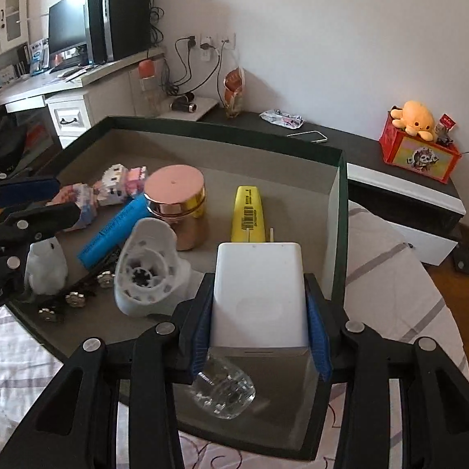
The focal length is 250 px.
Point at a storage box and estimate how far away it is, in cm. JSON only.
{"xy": [413, 154], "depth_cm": 83.8}
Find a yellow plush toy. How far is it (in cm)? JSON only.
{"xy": [416, 119], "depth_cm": 75.7}
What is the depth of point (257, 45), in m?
0.901
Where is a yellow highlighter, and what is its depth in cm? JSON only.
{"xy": [247, 227], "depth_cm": 19.5}
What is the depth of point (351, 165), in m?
0.867
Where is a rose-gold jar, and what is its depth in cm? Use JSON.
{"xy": [175, 191], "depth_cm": 16.5}
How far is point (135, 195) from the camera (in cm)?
21.6
